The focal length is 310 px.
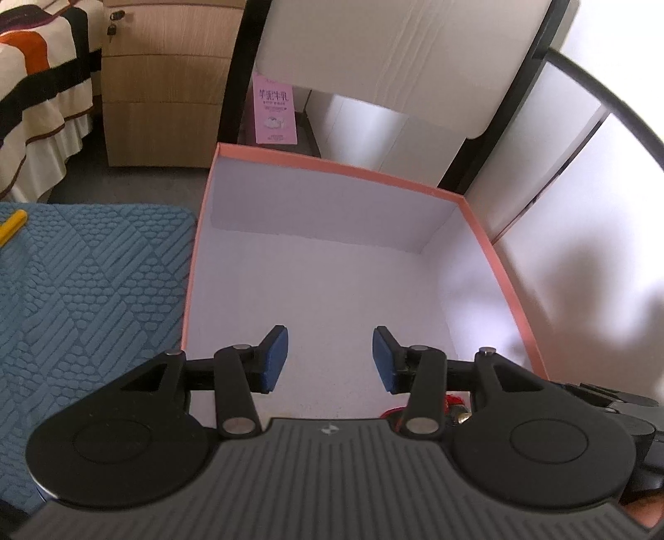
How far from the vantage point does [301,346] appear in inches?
12.00

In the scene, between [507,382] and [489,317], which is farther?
[489,317]

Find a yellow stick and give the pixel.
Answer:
[11,227]

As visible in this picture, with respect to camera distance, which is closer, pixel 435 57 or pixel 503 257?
pixel 435 57

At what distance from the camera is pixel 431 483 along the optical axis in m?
0.042

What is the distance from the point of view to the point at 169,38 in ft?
1.794

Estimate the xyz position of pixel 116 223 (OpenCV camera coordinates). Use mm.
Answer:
(-258, -43, 304)

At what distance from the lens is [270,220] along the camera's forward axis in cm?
35.7

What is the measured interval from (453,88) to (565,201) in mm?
188

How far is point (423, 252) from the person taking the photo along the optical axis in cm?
44.2

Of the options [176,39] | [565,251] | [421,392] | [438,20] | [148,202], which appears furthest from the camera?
[148,202]

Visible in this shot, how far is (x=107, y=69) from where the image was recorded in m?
0.540

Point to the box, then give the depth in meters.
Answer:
(490, 249), 0.325 meters

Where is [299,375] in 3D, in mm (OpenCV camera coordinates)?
(-31, 112, 285)

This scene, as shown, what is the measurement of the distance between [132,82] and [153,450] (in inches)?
36.07

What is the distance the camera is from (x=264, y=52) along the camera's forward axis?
0.766 feet

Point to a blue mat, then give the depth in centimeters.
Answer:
(83,291), 24.6 centimeters

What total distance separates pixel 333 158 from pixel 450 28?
0.782m

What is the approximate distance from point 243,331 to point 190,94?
73.8 centimetres

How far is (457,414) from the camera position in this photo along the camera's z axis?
8.46 inches
